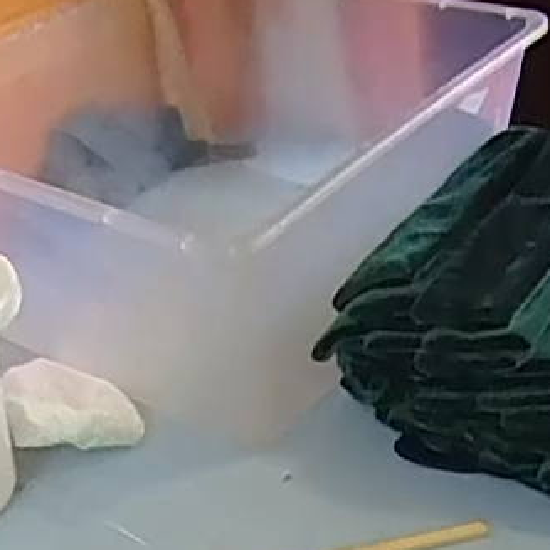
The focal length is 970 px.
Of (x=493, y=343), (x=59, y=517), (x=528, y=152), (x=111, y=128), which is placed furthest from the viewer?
(x=111, y=128)

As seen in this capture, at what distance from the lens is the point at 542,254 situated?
44.8 centimetres

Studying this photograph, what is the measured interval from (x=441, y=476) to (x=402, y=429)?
1.18 inches

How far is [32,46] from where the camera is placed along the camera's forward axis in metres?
0.635

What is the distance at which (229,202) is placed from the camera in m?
0.739

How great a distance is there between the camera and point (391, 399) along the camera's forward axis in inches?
19.26

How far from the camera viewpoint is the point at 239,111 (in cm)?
76.7

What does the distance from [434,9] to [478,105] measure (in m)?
0.083

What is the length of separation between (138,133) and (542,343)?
0.395 m

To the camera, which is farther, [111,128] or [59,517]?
[111,128]

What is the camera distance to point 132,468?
48.6cm

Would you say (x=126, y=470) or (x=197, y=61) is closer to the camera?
(x=126, y=470)

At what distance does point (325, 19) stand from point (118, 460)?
1.134 feet

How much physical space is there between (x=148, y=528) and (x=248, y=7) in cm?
40.6

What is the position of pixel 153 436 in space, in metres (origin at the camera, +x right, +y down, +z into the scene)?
(-0.063, 0.085, 0.504)

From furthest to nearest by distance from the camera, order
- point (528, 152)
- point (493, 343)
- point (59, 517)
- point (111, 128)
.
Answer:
point (111, 128) > point (528, 152) > point (59, 517) > point (493, 343)

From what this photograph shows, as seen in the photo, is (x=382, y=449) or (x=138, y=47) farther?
(x=138, y=47)

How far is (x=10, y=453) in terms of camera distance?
480mm

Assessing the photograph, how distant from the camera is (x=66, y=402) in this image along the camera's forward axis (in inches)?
19.66

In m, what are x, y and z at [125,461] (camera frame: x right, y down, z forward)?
(-0.076, 0.095, 0.489)

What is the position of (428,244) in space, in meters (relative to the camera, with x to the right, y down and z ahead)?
(0.073, -0.014, 0.463)

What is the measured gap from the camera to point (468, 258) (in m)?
0.449

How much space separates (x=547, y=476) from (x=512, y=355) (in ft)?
0.204
